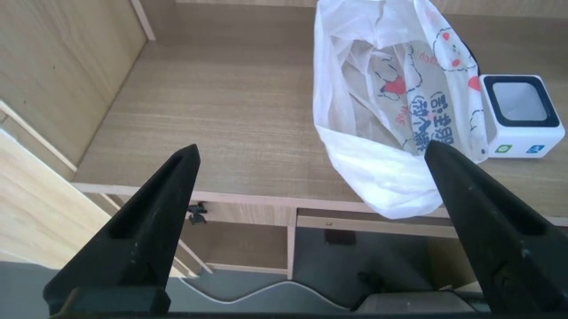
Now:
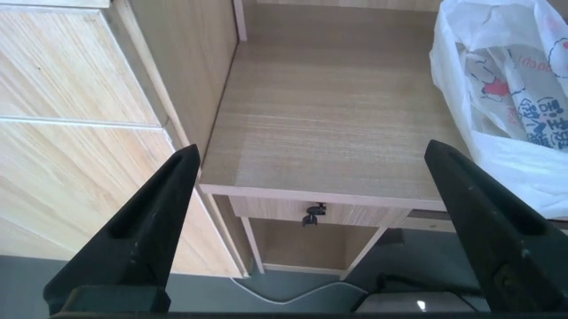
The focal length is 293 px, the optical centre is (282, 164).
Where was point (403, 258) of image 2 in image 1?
[355, 258]
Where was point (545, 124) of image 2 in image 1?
[430, 121]
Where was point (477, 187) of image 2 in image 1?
on the gripper
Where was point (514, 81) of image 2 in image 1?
[410, 79]
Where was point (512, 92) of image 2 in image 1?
[407, 90]
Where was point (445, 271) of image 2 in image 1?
[396, 271]
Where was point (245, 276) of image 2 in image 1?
[191, 275]
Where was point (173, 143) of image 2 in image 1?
[19, 141]
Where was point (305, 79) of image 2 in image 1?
[204, 78]
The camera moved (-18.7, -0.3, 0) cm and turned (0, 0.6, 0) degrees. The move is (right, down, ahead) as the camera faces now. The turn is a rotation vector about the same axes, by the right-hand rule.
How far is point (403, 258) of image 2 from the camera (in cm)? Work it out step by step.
Match in image 1: (355, 258)
Lens distortion: small
Without the rotation = (355, 258) rotated by (0, -0.6, 0) degrees = (352, 258)
Disparity in x = 352 − 403 = -51 px
Pixels from centre = 352 − 282 = 70 px
Depth = (focal length × move right − pixels from centre × move ahead) / disparity = (293 × (-18.7) − 70 × 0) / (-51) = (-5479.1 − 0) / (-51) = -5479.1 / (-51) = 107.4 cm
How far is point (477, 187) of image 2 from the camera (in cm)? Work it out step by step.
Match in image 1: it moves with the camera, so can't triangulate
Estimated depth ≈ 9.8 cm
